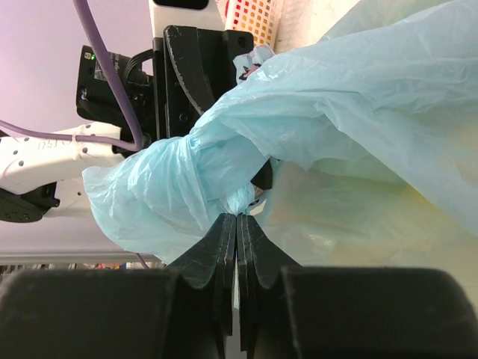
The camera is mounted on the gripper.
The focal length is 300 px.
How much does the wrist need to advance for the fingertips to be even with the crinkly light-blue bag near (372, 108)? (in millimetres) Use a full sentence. In the gripper's forward direction, the gap from the tips to the crinkly light-blue bag near (372, 108) measures 17 millimetres.
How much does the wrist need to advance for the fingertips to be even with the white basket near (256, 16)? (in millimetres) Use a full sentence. In the gripper's forward direction, the gap from the tips to the white basket near (256, 16) measures 399 millimetres.
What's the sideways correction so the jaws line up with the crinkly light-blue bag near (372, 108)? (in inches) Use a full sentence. Taken left-right from the claw, the crinkly light-blue bag near (372, 108) is located 2 inches to the right.
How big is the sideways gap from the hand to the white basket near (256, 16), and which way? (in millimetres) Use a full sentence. With respect to the gripper tips, the lateral displacement of the white basket near (256, 16) is 32 millimetres to the right.
